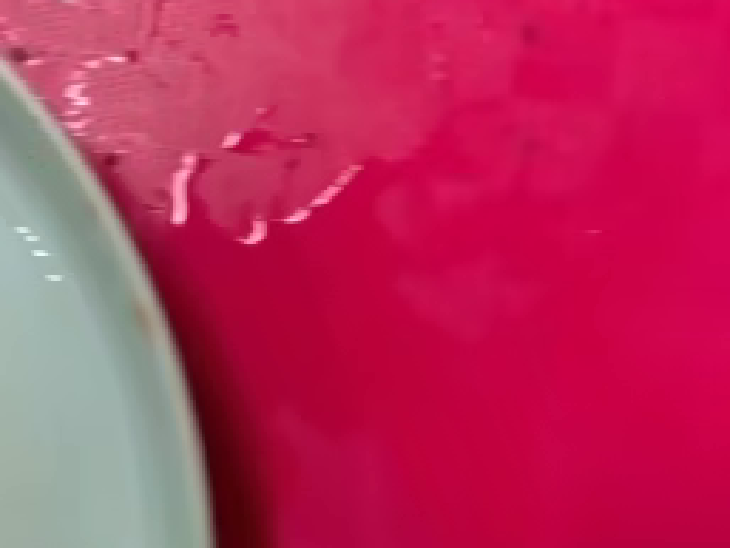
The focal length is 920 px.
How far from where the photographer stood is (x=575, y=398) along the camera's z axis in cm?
12.4

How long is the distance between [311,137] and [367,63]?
0.041 feet

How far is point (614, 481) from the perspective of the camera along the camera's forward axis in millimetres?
123

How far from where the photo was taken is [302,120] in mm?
127

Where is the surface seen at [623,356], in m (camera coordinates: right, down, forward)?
(0.032, 0.011, 0.125)

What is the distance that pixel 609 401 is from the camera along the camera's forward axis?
0.124 m

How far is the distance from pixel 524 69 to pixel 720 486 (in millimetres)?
59

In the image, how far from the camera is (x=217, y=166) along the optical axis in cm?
12.6

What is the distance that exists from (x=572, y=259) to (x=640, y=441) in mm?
25

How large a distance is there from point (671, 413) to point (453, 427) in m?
0.027

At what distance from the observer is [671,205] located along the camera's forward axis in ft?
0.417

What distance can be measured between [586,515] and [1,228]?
0.085 m

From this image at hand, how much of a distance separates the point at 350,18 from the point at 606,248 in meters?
0.046

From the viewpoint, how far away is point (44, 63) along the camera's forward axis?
4.98 inches

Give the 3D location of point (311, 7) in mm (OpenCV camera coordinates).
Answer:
(-8, -36, 128)

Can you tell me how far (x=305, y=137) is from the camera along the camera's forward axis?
0.416ft

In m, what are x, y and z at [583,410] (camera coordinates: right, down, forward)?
(0.027, 0.018, 0.124)

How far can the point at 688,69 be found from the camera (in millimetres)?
129
